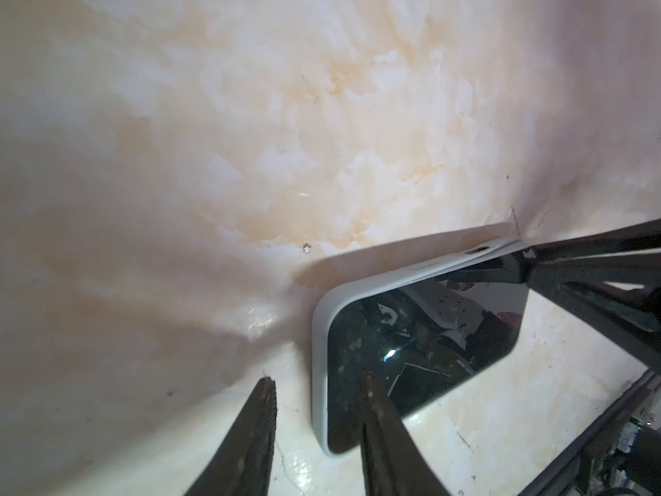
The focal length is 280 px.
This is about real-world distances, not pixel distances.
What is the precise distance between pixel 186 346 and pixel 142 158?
0.190 ft

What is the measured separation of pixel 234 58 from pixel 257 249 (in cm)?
5.9

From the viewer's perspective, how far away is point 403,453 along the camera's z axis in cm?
6.5

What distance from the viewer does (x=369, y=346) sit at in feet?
0.385

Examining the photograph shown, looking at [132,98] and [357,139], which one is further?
[357,139]

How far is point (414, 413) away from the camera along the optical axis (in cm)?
14.5

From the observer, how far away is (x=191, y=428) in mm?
98

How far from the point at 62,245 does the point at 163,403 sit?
0.184ft

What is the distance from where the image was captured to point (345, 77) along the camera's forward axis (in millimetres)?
106

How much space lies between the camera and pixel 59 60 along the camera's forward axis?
64 millimetres

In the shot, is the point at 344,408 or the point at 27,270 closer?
the point at 27,270

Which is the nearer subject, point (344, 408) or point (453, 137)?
point (344, 408)

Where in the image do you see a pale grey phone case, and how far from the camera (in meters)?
(319, 327), 0.107 meters

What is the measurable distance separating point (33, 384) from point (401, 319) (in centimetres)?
12.5

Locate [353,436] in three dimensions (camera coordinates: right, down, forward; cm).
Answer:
(1.0, 7.7, 12.5)

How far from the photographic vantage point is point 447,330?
14.6 cm

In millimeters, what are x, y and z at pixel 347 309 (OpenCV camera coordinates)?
(6, 22, 107)

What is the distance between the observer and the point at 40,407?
0.245ft

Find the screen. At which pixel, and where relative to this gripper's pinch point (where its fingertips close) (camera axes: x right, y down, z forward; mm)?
(428,343), offset (54, -4, 44)
